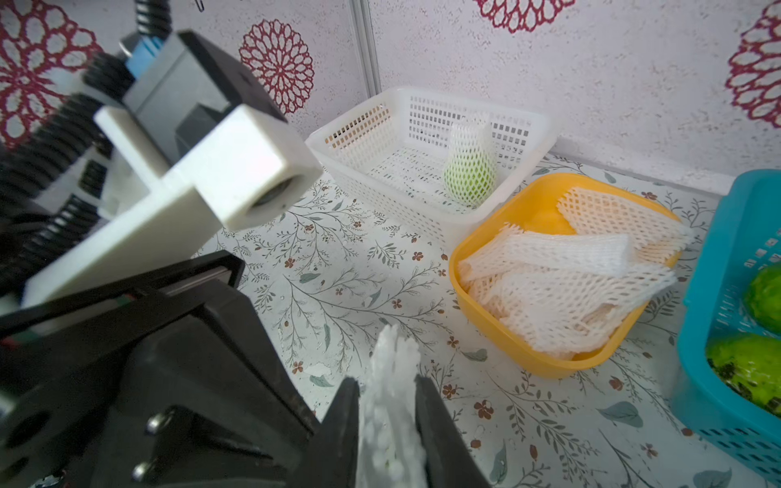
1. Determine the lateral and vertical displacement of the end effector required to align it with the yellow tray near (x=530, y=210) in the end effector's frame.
right by 0.203 metres and down by 0.053 metres
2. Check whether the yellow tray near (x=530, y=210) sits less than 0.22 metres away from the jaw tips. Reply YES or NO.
NO
